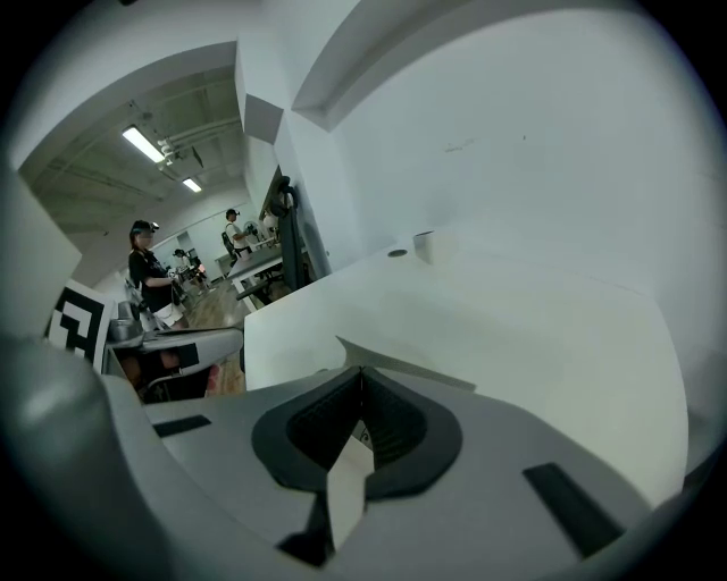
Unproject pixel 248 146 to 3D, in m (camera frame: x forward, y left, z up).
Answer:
(1.864, 1.807, 2.188)

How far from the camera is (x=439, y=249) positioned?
42.1 centimetres

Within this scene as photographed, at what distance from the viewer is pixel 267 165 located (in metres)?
1.357

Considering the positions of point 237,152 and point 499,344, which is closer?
point 499,344

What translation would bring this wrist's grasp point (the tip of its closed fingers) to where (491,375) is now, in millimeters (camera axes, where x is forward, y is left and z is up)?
(56, -154, -48)

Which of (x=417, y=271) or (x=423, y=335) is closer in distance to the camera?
(x=423, y=335)

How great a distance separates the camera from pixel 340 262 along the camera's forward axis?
90.7 centimetres

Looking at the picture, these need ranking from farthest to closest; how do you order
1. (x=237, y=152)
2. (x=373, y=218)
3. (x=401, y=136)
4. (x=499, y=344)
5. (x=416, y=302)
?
(x=237, y=152), (x=373, y=218), (x=401, y=136), (x=416, y=302), (x=499, y=344)

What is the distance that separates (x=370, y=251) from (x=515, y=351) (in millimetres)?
775

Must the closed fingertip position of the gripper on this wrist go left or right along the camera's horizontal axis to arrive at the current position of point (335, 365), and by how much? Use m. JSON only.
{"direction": "left", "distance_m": 0.036}

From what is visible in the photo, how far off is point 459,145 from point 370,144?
0.337m

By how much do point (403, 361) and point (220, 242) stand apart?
5.787 meters

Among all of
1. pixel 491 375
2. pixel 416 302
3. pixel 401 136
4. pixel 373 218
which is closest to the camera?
pixel 491 375

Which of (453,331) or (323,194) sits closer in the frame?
(453,331)

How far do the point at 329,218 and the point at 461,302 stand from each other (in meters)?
0.723

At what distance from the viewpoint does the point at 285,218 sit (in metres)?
0.762

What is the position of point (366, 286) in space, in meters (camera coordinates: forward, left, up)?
(0.426, -0.001, 0.007)

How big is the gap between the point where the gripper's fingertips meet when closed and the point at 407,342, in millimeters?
152

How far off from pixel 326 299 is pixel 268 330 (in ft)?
0.510

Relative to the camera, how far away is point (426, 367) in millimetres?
196

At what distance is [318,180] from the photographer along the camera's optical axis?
70.8cm

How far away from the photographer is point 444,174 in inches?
15.10

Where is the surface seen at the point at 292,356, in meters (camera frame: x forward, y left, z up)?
(0.263, 0.123, -0.114)

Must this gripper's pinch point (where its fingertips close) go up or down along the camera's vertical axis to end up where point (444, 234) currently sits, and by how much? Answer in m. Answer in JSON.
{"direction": "up", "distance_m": 0.197}

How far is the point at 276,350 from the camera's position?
0.939 feet

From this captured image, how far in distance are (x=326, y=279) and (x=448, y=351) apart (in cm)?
41.6

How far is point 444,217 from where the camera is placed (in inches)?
17.99
